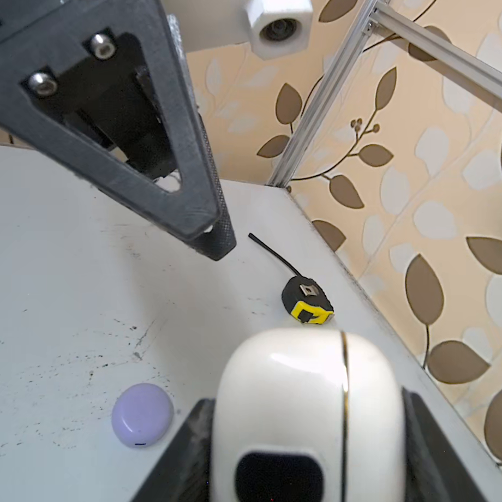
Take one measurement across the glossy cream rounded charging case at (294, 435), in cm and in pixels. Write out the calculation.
Actual size ≈ 4.3 cm
Edge pixels: (211, 435), (406, 435)
Size in pixels = 406 - 211 = 195 px
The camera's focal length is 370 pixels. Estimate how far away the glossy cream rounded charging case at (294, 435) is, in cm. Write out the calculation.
Depth = focal length * actual size / size in pixels = 370 * 4.3 / 195 = 8.2 cm
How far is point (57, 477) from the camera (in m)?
0.275
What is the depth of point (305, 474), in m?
0.076
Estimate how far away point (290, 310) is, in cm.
55.4
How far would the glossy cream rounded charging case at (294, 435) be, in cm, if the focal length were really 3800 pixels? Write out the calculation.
Depth = focal length * actual size / size in pixels = 3800 * 4.3 / 195 = 83.8 cm
